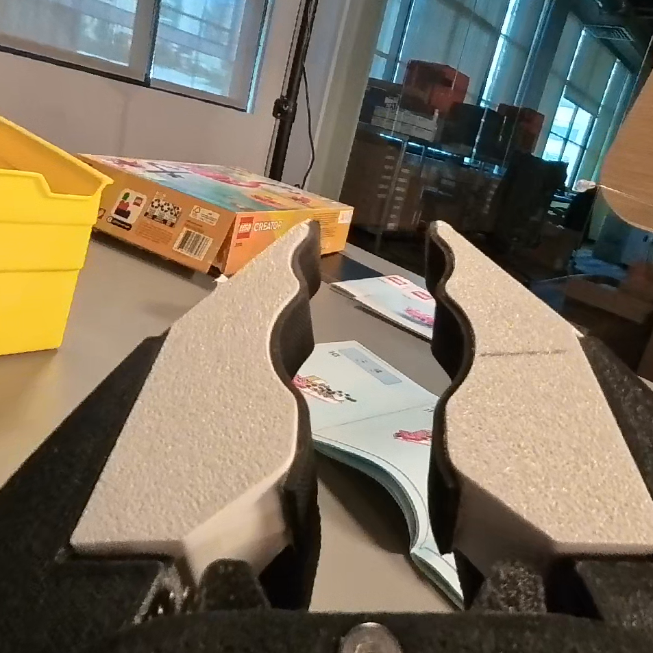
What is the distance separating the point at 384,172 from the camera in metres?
3.954

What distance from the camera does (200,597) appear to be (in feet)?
0.215

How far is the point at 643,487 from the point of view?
68 mm

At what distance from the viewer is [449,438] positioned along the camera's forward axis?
0.251 feet

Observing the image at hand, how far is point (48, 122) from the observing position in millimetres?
2867

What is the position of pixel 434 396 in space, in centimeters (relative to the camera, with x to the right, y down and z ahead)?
(7.8, 4.7, 38.6)

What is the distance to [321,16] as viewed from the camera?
11.099 feet

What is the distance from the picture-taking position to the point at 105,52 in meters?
2.951

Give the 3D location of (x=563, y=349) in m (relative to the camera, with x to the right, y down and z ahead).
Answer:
(0.040, 0.004, 0.089)

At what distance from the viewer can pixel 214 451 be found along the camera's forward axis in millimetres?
78

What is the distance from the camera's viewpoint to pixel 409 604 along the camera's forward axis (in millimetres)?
216
